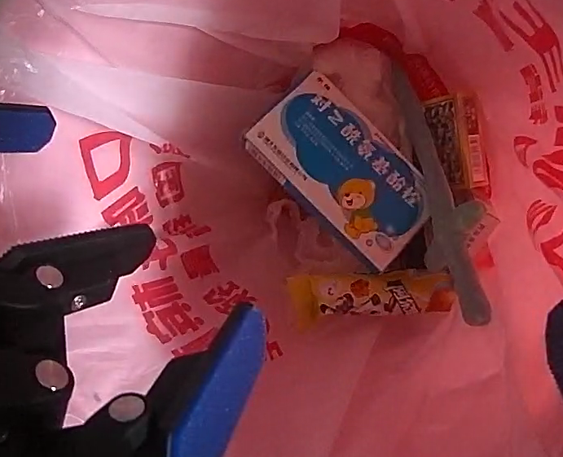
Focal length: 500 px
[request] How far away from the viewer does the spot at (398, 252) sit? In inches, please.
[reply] 11.0 in
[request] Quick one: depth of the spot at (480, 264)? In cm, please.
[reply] 24.6 cm
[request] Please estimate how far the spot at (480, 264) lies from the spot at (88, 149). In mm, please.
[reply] 207 mm
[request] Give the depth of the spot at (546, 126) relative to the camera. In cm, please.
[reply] 16.6 cm
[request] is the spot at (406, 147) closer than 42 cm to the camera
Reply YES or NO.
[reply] YES
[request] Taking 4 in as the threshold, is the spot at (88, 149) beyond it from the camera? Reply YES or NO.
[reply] YES
